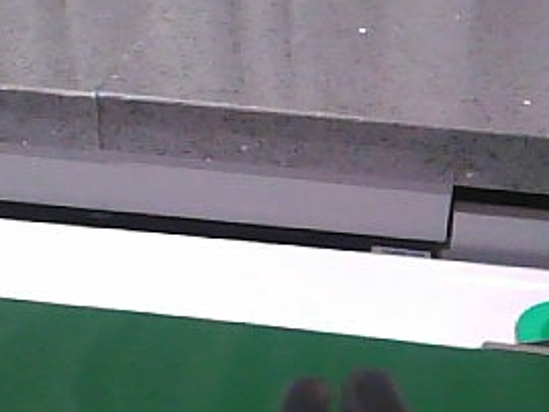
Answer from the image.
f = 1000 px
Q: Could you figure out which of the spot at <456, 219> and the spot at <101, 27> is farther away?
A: the spot at <101, 27>
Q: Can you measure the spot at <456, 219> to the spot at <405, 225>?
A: 3.3 centimetres
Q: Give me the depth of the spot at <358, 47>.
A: 70.7 centimetres
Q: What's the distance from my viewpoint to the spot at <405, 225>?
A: 63.6 centimetres
